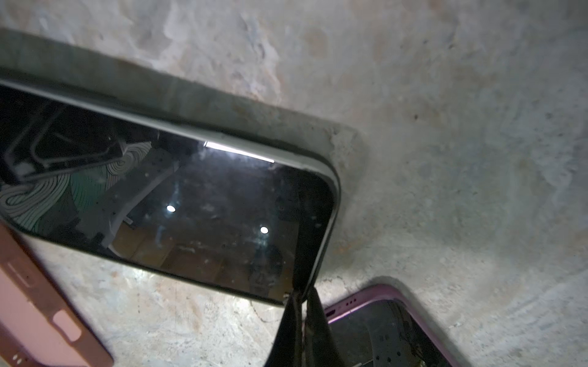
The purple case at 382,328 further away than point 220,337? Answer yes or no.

No.

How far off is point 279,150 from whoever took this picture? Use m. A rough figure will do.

0.08

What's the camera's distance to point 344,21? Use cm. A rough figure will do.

7

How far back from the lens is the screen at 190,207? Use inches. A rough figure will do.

4

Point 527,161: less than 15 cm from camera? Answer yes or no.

Yes.

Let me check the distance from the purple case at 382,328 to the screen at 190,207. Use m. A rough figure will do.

0.10

